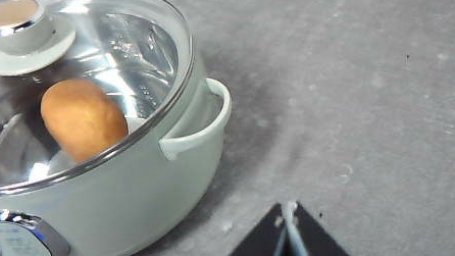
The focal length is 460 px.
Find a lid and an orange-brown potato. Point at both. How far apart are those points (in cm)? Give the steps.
Lid: at (121, 38), depth ≈ 45.0 cm
Orange-brown potato: at (86, 121), depth ≈ 38.3 cm
Difference in the image plane ≈ 8.3 cm
Depth difference = 45.0 - 38.3 = 6.7 cm
Straight-line distance = √(difference in the image plane² + depth difference²) = √(8.3² + 6.7²) = 10.7 cm
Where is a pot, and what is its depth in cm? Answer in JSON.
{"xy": [33, 209], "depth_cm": 30.8}
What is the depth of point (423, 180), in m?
0.435
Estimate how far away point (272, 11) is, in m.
0.634
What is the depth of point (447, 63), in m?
0.535
